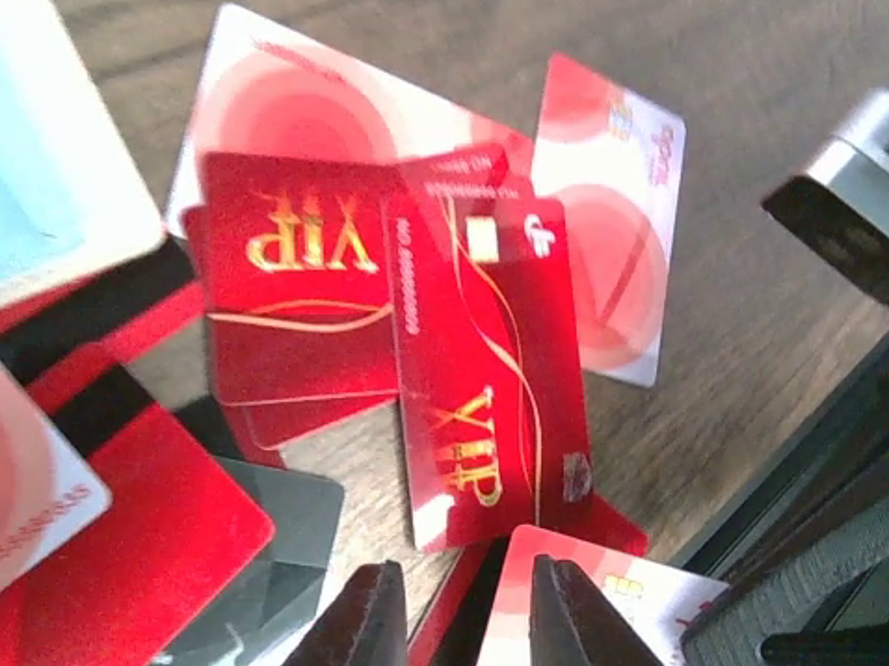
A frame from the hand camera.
Operator: How far does the red VIP card near x=491, y=402 sit from the gripper fingertips?
Robot: roughly 9 cm
